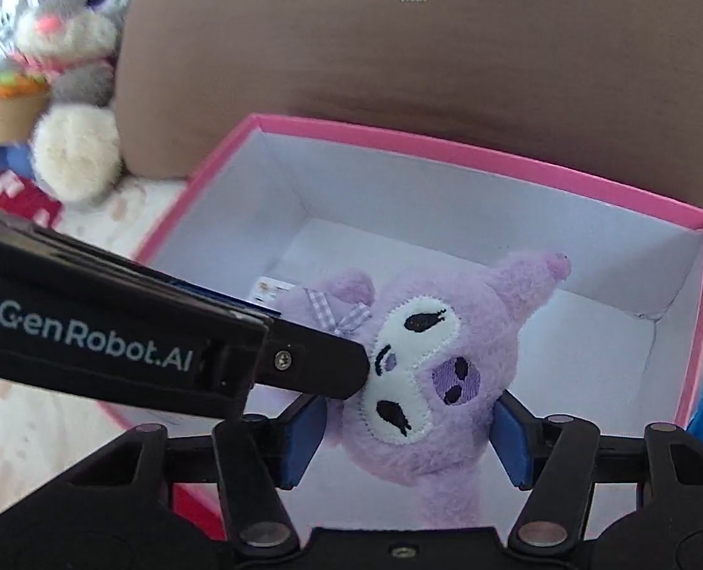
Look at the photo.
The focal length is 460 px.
please estimate depth for the box at (x=533, y=177)
I need it in m. -> Roughly 0.213 meters
please estimate depth for the spot at (x=601, y=209)
I need it in m. -> Roughly 0.200 meters
please estimate depth for the grey rabbit plush at (x=66, y=44)
I need it in m. -> Roughly 0.428 meters
please estimate depth for the brown cushion at (x=471, y=44)
I need it in m. -> Roughly 0.212 meters
please estimate depth for the spot at (x=487, y=377)
I need it in m. -> Roughly 0.132 meters
please estimate depth for the spot at (x=384, y=414)
I need it in m. -> Roughly 0.134 meters
